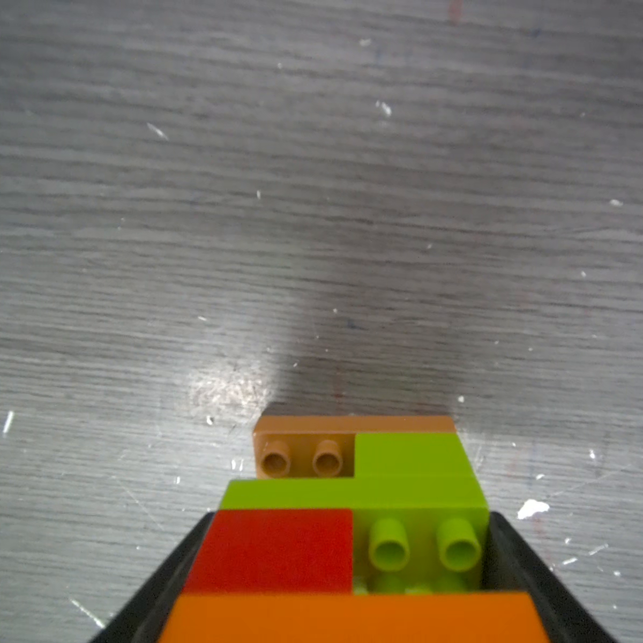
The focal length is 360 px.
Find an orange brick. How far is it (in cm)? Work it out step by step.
Location: (483, 617)
Edge pixels: (169, 617), (538, 617)
Size in pixels = 538 - 169 = 369 px
Real size ~ 6.3 cm
Distance = focal length * real size / size in pixels = 360 * 6.3 / 369 = 6.1 cm
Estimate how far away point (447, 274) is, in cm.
10.4
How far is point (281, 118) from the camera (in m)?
0.094
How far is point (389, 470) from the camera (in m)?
0.094
